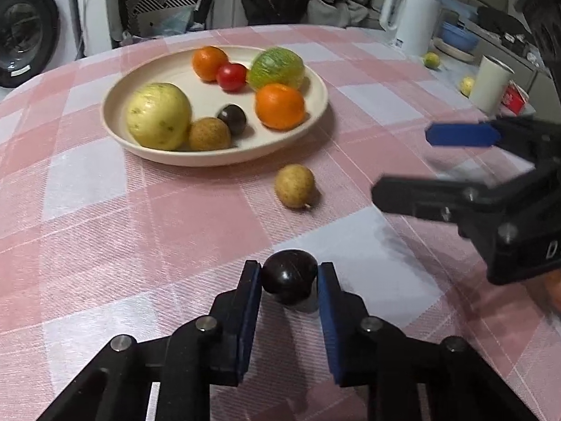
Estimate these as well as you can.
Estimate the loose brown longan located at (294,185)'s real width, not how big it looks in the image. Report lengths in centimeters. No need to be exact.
3cm.

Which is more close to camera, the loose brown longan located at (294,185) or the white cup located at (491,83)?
The loose brown longan.

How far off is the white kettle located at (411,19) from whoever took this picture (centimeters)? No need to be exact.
79cm.

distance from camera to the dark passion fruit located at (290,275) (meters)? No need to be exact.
0.13m.

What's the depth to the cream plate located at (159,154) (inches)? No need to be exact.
7in.

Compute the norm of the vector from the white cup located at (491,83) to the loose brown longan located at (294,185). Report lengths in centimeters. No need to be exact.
72cm.

